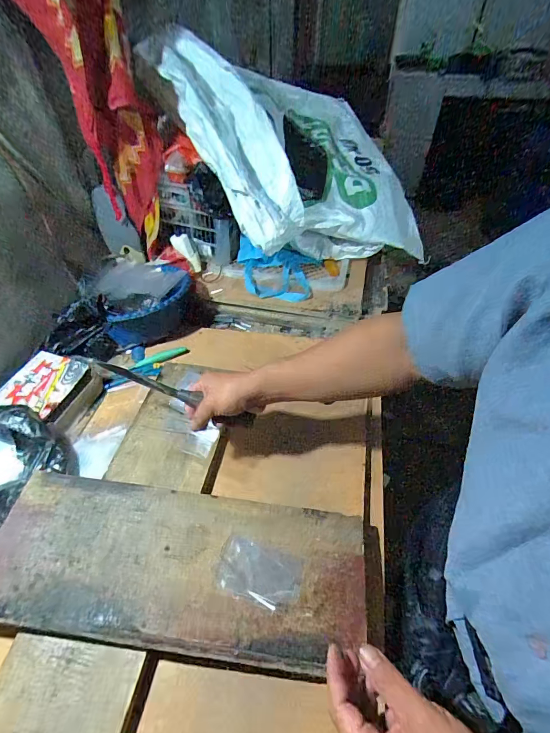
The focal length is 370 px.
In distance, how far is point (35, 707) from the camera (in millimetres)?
405

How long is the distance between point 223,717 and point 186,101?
974mm

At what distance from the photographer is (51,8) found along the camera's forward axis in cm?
54.0

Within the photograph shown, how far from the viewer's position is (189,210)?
90.1cm

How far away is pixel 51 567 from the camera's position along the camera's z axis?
0.469 m

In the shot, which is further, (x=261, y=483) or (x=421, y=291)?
(x=261, y=483)

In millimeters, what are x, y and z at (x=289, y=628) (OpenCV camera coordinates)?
(16, 305, 431)

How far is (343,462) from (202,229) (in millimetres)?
643

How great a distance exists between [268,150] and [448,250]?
1.840 feet

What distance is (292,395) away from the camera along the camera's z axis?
0.497 m

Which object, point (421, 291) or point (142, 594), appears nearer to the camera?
point (421, 291)

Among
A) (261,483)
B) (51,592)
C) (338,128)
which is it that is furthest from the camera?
(338,128)

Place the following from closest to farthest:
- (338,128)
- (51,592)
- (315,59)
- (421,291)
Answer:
(421,291)
(51,592)
(338,128)
(315,59)

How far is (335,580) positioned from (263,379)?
271 millimetres

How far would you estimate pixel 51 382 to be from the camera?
692mm

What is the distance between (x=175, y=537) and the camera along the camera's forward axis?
495mm

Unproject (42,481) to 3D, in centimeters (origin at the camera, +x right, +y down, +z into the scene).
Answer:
(-34.1, 16.9, 54.4)

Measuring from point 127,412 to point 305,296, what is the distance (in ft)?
1.534

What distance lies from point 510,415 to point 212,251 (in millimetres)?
851

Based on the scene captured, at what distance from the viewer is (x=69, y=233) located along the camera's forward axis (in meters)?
0.812

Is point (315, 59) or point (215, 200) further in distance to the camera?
point (315, 59)

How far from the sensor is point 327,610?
443mm

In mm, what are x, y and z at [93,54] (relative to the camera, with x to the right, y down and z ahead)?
(-288, -495, 589)
